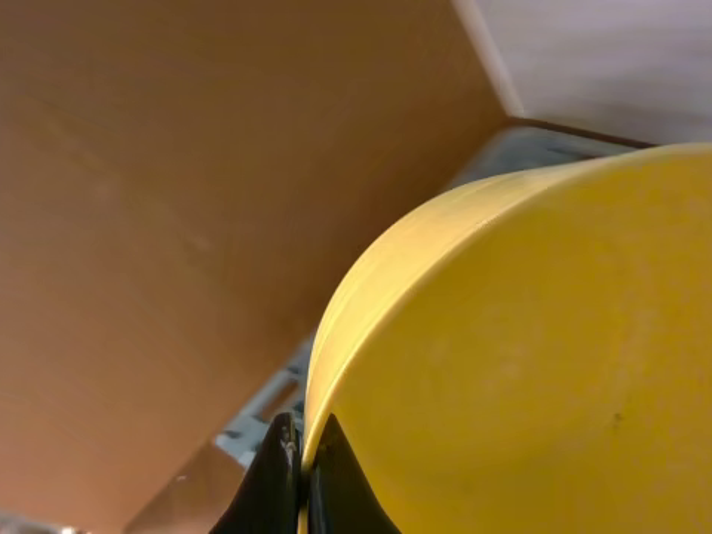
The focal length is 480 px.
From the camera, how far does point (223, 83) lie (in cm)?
47.6

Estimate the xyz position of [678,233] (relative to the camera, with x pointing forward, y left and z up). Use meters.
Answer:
(0.130, -0.082, 0.008)

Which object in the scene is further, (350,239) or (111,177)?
(350,239)

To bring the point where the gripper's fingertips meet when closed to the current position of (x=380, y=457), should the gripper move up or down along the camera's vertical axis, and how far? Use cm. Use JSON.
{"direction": "down", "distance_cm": 2.1}

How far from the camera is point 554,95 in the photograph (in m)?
0.603

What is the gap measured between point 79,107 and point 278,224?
239mm

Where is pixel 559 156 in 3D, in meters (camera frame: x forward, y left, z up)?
(0.504, -0.204, 0.111)

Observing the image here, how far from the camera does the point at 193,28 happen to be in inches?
17.51

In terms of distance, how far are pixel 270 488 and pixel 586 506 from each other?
12.8 centimetres

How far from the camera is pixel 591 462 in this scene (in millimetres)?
156

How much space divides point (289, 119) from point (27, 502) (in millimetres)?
560

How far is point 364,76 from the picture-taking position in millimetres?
550

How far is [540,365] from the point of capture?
15.6 cm

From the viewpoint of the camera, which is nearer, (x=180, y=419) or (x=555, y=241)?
(x=555, y=241)

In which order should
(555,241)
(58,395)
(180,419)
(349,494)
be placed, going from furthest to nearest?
(180,419)
(58,395)
(555,241)
(349,494)

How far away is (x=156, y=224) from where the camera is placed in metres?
0.496

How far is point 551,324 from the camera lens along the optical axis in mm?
152

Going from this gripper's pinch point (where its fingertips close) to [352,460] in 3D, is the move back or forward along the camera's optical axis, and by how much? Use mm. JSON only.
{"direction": "back", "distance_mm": 22}

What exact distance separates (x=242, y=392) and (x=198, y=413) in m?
0.063

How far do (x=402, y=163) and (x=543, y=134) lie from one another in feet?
0.571

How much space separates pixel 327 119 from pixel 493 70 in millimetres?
243

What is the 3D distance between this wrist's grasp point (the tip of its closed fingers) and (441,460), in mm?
71

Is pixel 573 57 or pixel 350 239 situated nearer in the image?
pixel 573 57

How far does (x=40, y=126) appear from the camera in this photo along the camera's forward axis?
0.411m

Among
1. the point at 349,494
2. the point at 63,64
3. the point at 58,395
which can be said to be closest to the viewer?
the point at 349,494

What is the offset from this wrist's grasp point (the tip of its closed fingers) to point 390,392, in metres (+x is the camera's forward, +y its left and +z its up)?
(0.044, -0.020, -0.002)

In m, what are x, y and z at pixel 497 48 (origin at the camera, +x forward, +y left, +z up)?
(0.611, -0.173, 0.270)
